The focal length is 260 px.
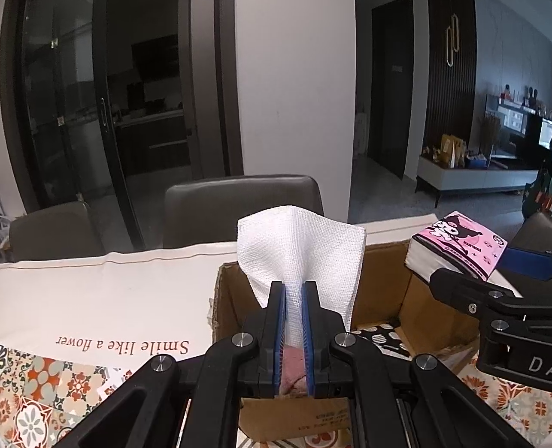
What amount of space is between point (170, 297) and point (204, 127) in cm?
114.3

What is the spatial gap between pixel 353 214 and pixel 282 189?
63.18 inches

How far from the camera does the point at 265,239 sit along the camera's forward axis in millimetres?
151

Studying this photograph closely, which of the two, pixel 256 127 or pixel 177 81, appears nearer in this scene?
pixel 256 127

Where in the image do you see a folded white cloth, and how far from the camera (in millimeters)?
[302, 257], 136 millimeters

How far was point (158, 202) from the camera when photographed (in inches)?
93.92

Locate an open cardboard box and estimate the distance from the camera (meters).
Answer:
(386, 287), 0.302 meters

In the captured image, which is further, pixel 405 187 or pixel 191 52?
pixel 405 187

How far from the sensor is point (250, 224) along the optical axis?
0.162 meters

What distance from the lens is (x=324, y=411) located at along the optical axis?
6.58 inches

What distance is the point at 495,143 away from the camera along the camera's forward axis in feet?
6.554

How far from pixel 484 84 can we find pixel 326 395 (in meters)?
3.148

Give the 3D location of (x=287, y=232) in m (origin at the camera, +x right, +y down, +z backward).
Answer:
(0.006, 0.004, -0.143)

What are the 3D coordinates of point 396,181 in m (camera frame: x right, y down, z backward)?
(1.288, -0.452, -2.593)

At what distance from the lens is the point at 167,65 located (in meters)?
2.612

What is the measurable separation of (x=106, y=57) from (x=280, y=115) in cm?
101.7

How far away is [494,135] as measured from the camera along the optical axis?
179.2cm

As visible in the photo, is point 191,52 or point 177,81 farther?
point 177,81

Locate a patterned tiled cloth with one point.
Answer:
(17, 394)

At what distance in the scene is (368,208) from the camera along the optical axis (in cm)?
213.5
